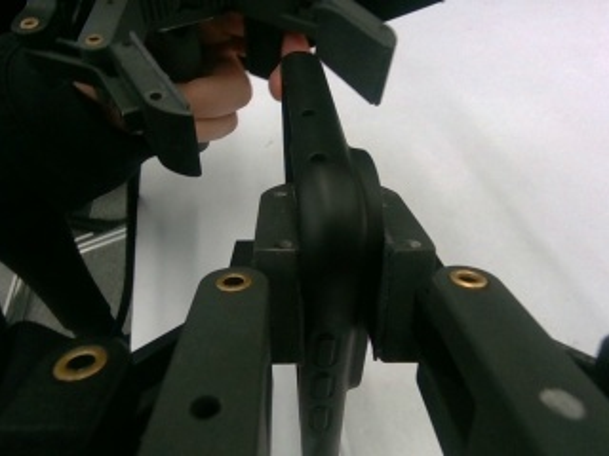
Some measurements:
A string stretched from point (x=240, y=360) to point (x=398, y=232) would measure 4.2 centimetres.
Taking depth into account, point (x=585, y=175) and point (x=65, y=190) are 35.6 centimetres apart.
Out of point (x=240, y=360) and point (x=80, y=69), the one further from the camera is point (x=80, y=69).
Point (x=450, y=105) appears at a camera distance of 36.1 centimetres.
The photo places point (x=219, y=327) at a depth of 6.2 centimetres.
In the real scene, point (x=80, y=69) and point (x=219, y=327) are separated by 10.6 centimetres, point to point.
